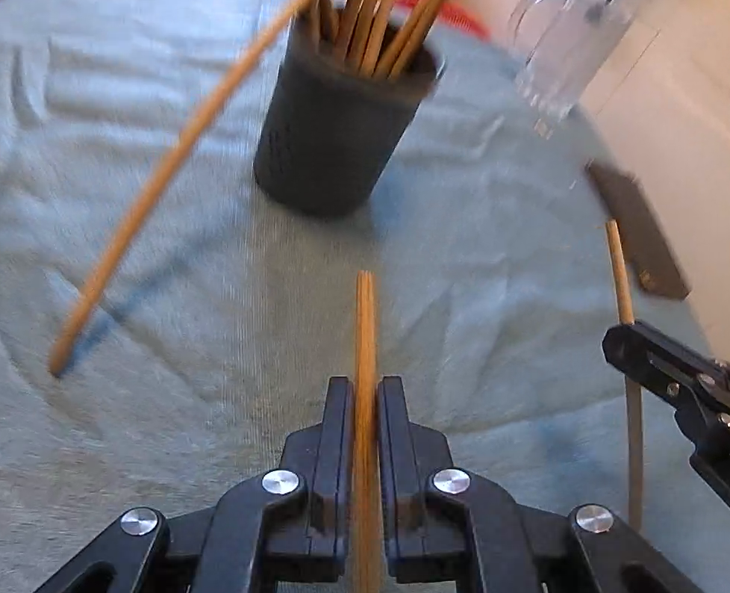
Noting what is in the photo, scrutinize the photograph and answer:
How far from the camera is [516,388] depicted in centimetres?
24.5

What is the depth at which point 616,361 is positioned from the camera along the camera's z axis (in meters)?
0.162

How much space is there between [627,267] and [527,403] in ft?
0.665

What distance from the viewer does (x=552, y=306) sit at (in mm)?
293

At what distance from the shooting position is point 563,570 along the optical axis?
2.50 inches

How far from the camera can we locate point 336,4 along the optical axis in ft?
0.697

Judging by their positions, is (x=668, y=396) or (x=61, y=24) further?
(x=61, y=24)

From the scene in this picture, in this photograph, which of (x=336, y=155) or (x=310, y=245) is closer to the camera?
(x=336, y=155)

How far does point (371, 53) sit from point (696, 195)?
1.592ft

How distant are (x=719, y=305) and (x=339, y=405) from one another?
1.778 feet

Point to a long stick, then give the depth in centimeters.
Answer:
(176, 163), 17.1 centimeters

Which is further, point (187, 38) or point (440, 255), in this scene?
point (187, 38)

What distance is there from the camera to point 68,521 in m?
0.134

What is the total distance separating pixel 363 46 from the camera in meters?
0.222

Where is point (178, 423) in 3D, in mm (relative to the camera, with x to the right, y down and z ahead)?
(-77, 53, 174)

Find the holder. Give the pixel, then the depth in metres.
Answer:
[340, 134], 0.208 metres

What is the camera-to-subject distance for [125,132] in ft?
0.793

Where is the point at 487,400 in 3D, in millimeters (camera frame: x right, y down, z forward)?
(65, 56, 234)

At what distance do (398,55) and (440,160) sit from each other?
122 mm
